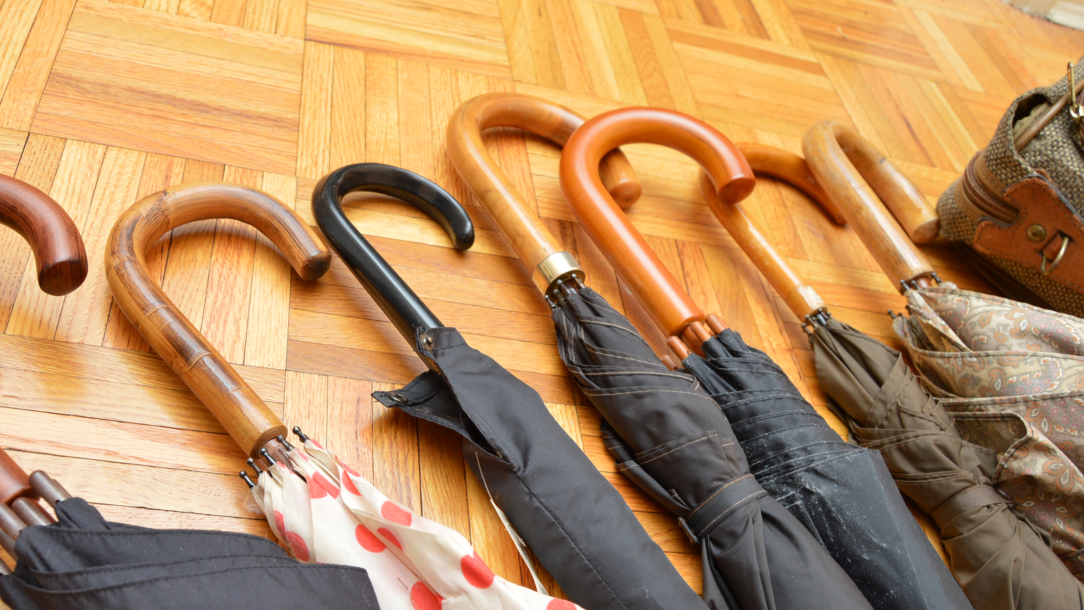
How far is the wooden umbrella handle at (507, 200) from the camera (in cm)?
64.2
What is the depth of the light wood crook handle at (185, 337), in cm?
50.8
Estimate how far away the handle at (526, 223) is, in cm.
64.2
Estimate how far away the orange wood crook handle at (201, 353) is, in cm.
50.8
